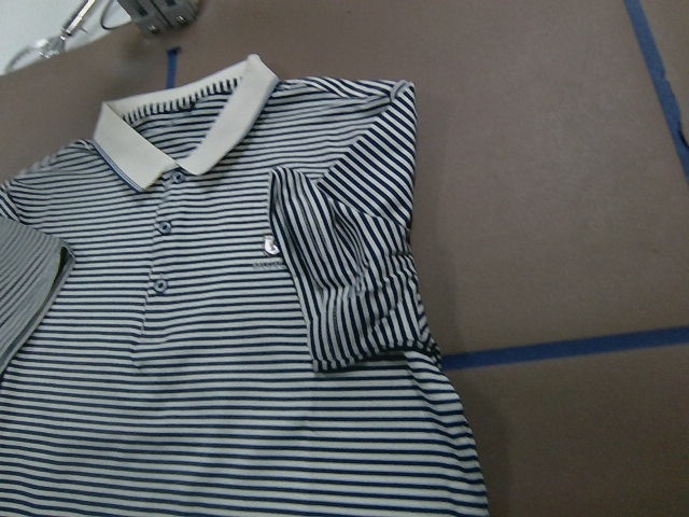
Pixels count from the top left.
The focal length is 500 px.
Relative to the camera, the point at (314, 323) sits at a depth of 32.6 cm.
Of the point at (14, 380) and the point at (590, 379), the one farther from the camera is the point at (14, 380).
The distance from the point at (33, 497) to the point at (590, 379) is 39.5 cm.
